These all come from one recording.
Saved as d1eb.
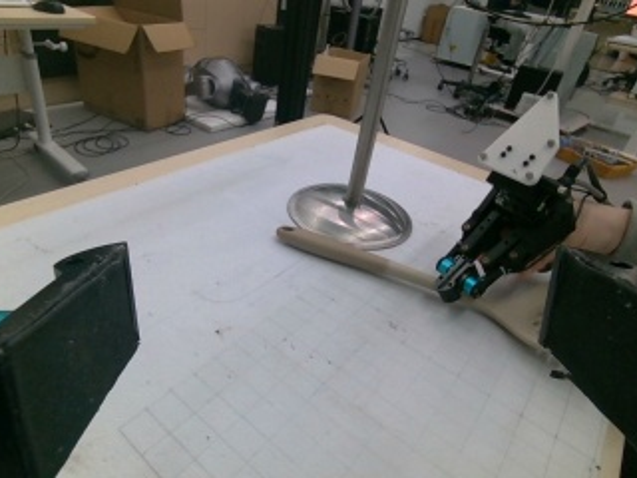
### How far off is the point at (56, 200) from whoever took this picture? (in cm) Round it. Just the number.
45

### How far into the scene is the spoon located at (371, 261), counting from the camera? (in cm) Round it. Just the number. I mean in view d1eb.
43

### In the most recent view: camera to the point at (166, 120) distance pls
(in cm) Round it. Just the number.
233

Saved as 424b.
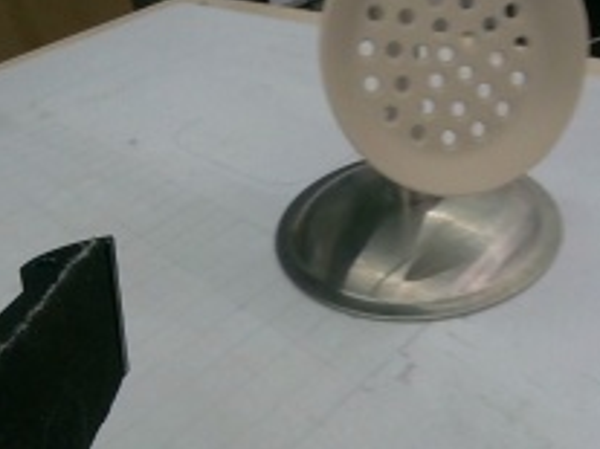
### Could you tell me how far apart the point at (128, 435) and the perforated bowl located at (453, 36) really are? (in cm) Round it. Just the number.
21

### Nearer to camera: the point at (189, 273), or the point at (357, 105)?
point at (357, 105)

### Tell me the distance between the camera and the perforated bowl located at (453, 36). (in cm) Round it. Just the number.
26

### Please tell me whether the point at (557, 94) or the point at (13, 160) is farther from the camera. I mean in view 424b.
point at (13, 160)

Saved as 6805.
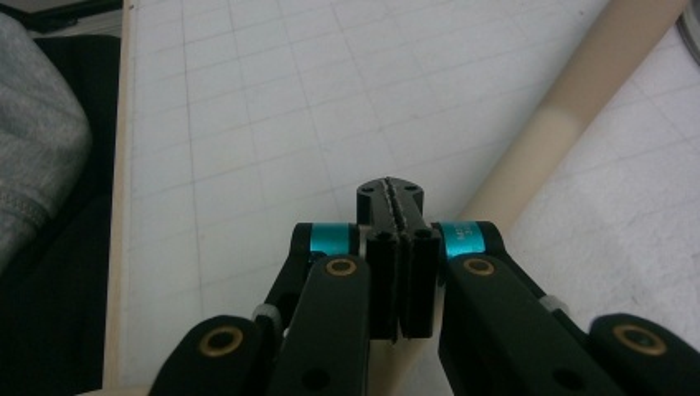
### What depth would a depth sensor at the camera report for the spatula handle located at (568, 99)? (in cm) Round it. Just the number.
12

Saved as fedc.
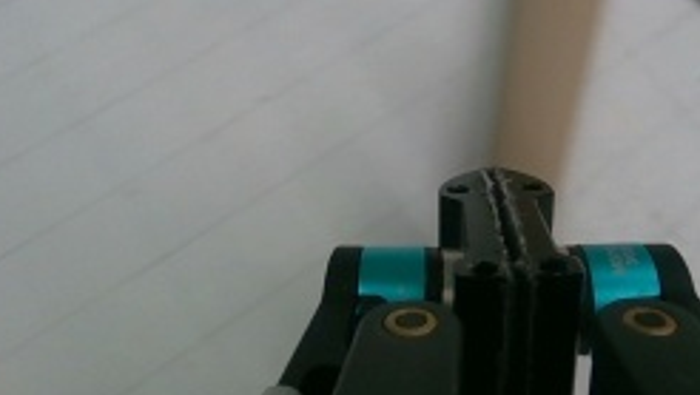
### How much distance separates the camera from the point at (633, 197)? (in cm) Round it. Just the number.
13

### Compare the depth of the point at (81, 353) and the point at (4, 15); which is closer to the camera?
point at (81, 353)

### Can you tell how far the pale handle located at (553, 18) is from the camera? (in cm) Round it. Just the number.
15

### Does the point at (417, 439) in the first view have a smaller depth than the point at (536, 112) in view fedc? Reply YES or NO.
NO

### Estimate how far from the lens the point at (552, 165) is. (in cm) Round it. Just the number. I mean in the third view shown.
11

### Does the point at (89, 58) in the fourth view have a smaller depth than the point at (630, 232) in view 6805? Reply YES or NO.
NO

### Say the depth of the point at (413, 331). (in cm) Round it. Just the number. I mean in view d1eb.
37

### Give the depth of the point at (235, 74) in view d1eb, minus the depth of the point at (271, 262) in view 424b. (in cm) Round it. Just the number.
227

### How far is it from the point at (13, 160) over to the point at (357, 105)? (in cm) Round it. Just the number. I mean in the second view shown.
33

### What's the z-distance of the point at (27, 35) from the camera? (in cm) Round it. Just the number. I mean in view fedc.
16

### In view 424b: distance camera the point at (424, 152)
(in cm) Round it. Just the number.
28

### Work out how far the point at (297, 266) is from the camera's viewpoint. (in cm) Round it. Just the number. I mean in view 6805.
7

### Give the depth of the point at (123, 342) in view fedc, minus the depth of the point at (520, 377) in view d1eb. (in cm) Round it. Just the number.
-22

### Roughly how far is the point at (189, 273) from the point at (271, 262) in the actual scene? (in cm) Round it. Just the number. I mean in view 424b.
4

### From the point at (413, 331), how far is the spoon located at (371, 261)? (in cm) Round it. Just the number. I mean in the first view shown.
8

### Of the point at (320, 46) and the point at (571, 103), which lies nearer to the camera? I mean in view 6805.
point at (571, 103)

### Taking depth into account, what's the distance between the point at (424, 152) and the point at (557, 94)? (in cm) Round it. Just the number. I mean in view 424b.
6

